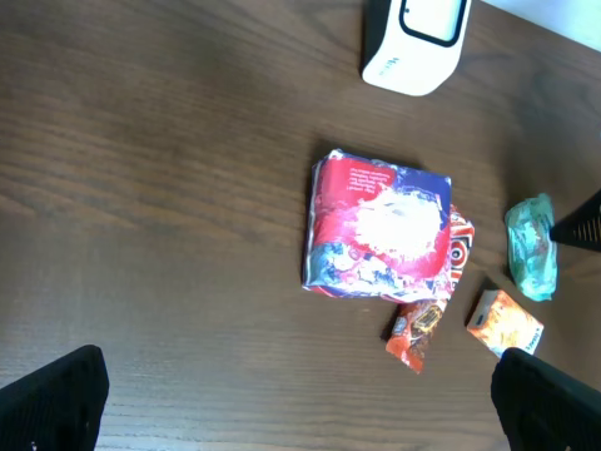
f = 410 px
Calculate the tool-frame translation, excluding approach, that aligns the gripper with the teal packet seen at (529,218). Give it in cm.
right by 25.3; down by 11.5
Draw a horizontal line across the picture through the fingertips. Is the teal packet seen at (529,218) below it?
no
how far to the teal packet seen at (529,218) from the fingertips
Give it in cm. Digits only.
43.2
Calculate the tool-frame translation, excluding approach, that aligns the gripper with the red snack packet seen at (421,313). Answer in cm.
right by 11.8; down by 17.3
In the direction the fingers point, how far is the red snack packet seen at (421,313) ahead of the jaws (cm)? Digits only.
24.1
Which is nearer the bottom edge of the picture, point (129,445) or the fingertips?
point (129,445)
